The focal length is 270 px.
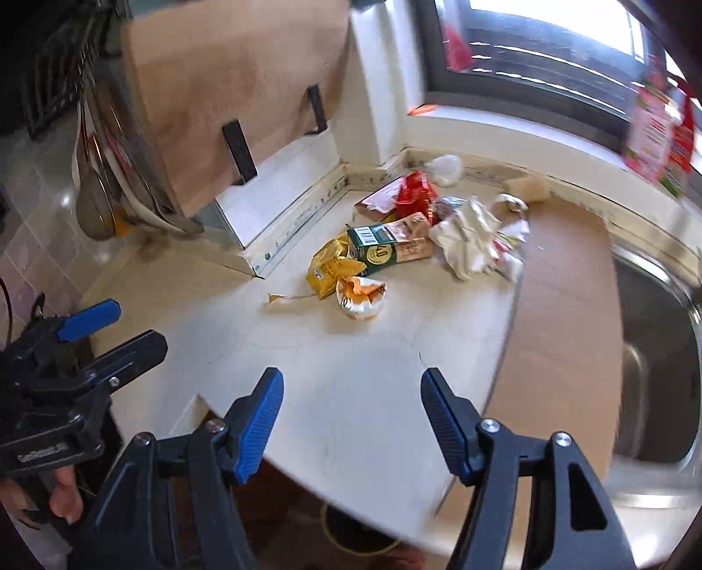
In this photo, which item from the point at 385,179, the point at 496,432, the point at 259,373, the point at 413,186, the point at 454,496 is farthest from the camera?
the point at 385,179

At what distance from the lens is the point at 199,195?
0.242 meters

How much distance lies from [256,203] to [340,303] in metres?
0.197

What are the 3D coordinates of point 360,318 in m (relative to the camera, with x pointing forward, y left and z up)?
(0.301, -0.010, -0.019)

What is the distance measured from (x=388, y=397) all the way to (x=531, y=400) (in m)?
0.141

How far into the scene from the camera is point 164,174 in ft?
0.615

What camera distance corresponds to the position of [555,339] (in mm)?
228

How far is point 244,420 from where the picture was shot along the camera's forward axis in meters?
0.077

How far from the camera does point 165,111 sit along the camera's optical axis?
139 millimetres

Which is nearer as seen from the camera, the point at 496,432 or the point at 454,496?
the point at 496,432

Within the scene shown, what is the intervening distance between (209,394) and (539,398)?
35.9cm

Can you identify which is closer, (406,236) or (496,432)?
(496,432)

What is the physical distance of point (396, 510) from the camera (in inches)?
6.99

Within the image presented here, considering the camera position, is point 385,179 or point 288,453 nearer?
point 288,453

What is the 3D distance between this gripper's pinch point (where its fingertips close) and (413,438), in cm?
13.4

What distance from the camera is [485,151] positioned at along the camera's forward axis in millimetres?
400

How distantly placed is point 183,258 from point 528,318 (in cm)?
59.3

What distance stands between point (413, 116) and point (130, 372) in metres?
0.556

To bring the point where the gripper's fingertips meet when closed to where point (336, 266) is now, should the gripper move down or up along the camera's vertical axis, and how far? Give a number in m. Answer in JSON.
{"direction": "up", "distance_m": 0.077}

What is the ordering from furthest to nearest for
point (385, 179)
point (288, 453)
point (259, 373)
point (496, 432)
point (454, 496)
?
point (385, 179)
point (259, 373)
point (288, 453)
point (454, 496)
point (496, 432)

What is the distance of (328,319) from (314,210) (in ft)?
0.741

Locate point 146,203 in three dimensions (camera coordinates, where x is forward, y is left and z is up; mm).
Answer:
(326, 339, 163)

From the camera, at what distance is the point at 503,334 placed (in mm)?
255

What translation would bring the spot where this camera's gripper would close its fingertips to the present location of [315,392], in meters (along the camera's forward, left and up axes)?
(0.132, 0.038, -0.056)

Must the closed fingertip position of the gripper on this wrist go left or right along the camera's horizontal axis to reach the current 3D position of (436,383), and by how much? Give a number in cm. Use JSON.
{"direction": "right", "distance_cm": 3.4}

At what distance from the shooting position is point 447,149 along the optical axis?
1.443 ft

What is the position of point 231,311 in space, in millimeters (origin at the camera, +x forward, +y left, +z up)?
(352, 169, -13)
